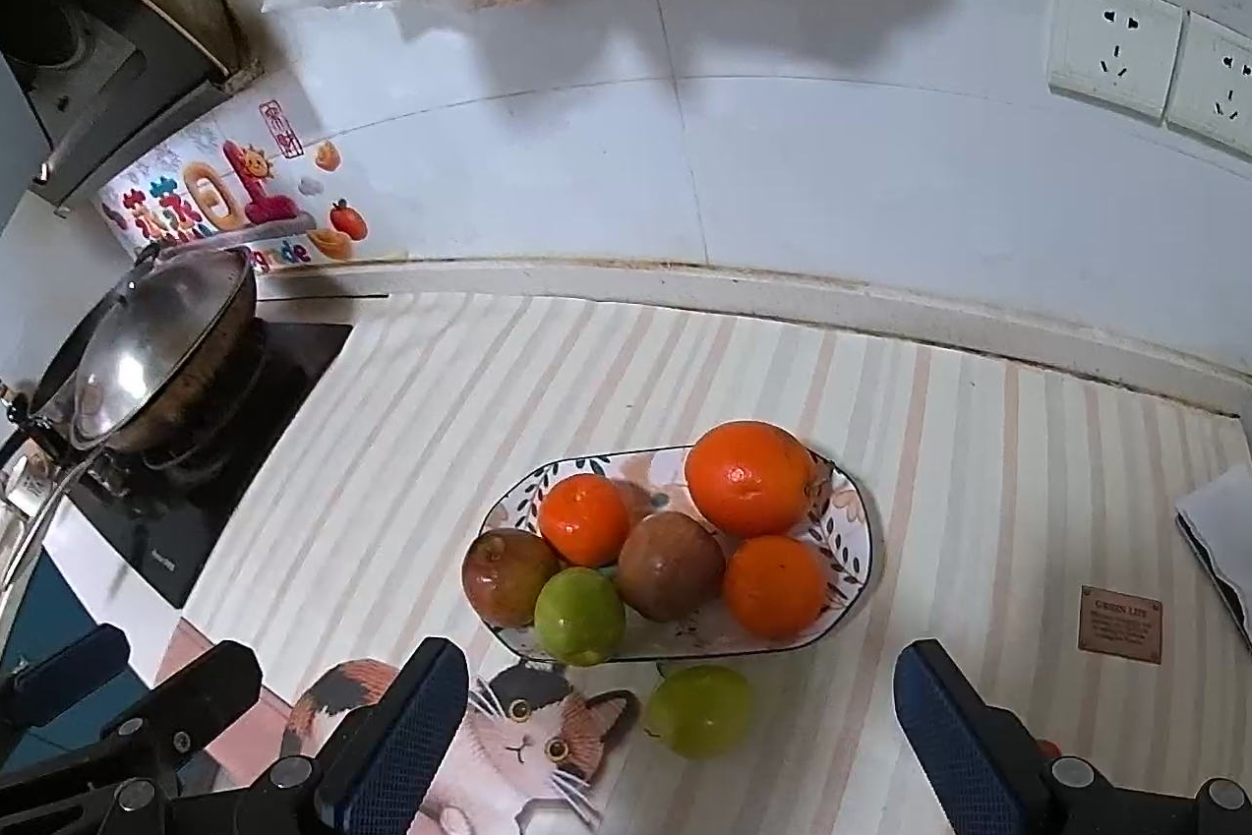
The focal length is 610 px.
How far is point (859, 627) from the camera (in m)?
0.376
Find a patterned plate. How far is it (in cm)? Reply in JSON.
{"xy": [838, 516], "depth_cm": 40.2}
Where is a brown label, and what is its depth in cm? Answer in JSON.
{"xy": [1116, 623], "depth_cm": 33.6}
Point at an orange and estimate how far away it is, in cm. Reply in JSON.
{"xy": [750, 472], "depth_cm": 36.2}
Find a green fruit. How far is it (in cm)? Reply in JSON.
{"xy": [581, 619], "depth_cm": 33.8}
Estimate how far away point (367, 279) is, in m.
0.673
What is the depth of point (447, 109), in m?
0.442
